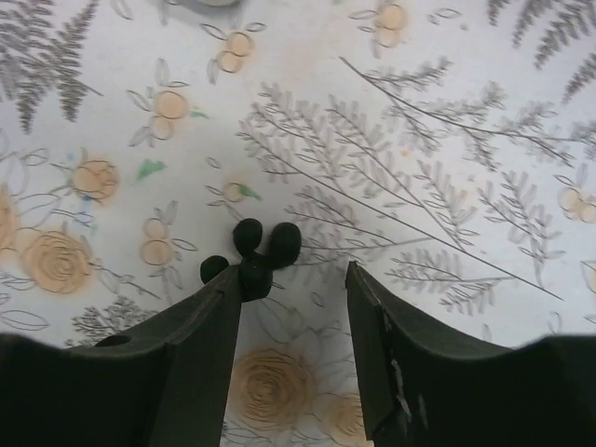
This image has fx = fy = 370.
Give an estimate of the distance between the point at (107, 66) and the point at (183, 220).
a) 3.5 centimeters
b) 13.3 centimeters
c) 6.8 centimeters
c
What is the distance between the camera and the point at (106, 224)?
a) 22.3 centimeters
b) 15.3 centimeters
b
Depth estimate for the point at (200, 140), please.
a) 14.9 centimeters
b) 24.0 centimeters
a
